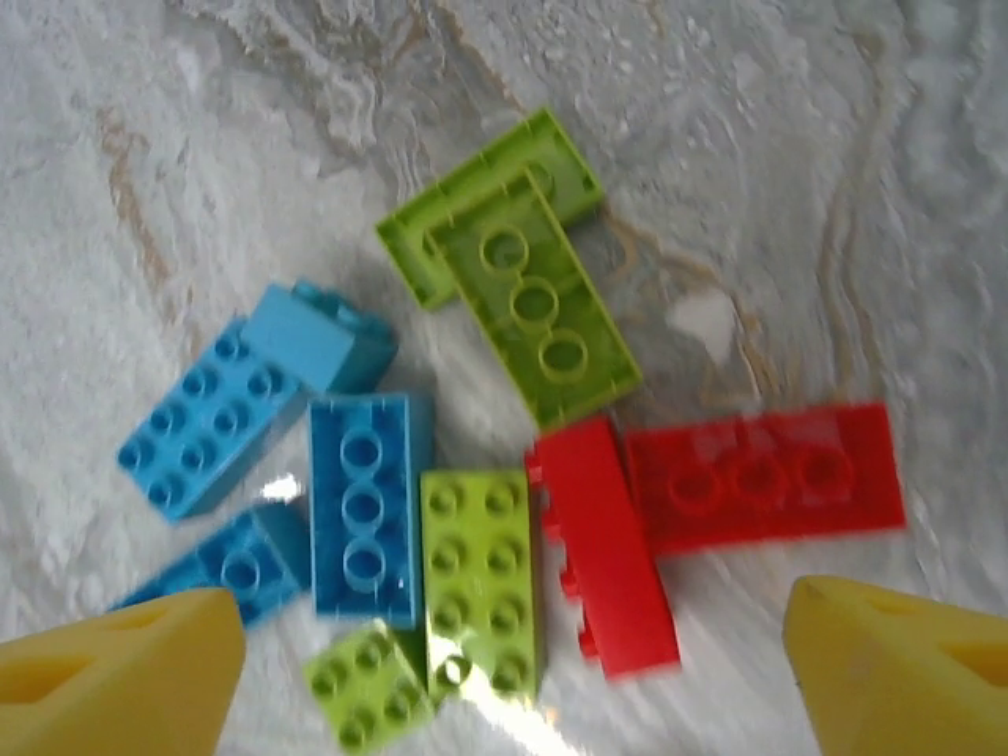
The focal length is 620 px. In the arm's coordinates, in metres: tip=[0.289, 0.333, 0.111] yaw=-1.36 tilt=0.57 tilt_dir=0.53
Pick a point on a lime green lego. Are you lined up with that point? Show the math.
Lime green lego: pixel (506, 251)
Going straight down, the gripper lands at: (562, 541)
Offset right in the image ≈ -0.013 m
Offset up in the image ≈ 0.076 m
Image right, in the arm's axes = (cos(yaw), sin(yaw)) = (cos(-1.36), sin(-1.36)) = (0.209, -0.978)
Image up, in the arm's axes = (-sin(yaw), cos(yaw)) = (0.978, 0.209)
Move = offset right × image right + offset up × image up = -0.013 × (0.209, -0.978) + 0.076 × (0.978, 0.209) = (0.072, 0.029) m
Goal = tip + move = (0.289, 0.333) + (0.072, 0.029) = (0.361, 0.362) m
Length of the move = √(0.072² + 0.029²) = 0.078 m
Lined up (within 0.02 m)? 0.078 ≥ 0.02, so no
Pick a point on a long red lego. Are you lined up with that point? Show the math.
Long red lego: pixel (575, 463)
Going straight down, the gripper lands at: (562, 541)
Offset right in the image ≈ 0.004 m
Offset up in the image ≈ 0.020 m
Image right, in the arm's axes = (cos(yaw), sin(yaw)) = (cos(-1.36), sin(-1.36)) = (0.209, -0.978)
Image up, in the arm's axes = (-sin(yaw), cos(yaw)) = (0.978, 0.209)
Move = offset right × image right + offset up × image up = 0.004 × (0.209, -0.978) + 0.020 × (0.978, 0.209) = (0.020, 0.000) m
Goal = tip + move = (0.289, 0.333) + (0.020, 0.000) = (0.309, 0.333) m
Length of the move = √(0.020² + 0.000²) = 0.02000 m
Lined up (within 0.02 m)? 0.02000 ≥ 0.02, so no
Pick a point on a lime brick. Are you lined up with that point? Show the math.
Lime brick: pixel (484, 644)
Going straight down, the gripper lands at: (562, 541)
Offset right in the image ≈ -0.024 m
Offset up in the image ≈ -0.031 m
Image right, in the arm's axes = (cos(yaw), sin(yaw)) = (cos(-1.36), sin(-1.36)) = (0.209, -0.978)
Image up, in the arm's axes = (-sin(yaw), cos(yaw)) = (0.978, 0.209)
Move = offset right × image right + offset up × image up = -0.024 × (0.209, -0.978) + (-0.031) × (0.978, 0.209) = (-0.035, 0.017) m
Goal = tip + move = (0.289, 0.333) + (-0.035, 0.017) = (0.254, 0.350) m
Length of the move = √((-0.035)² + 0.017²) = 0.039 m
Lined up (within 0.02 m)? 0.039 ≥ 0.02, so no
